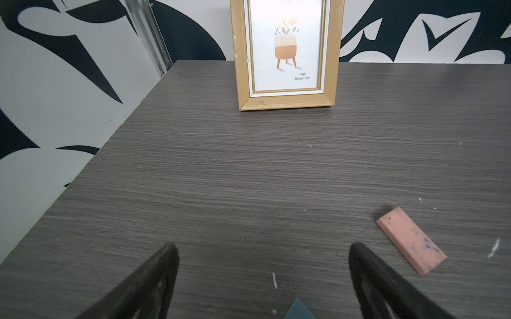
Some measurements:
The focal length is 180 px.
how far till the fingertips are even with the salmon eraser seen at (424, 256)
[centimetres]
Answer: The salmon eraser seen at (424, 256): 2.9 cm.
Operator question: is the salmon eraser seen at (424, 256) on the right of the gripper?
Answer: Yep
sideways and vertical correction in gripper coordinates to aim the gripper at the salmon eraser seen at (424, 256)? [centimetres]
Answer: Move the gripper 13.1 cm right and 4.4 cm down.
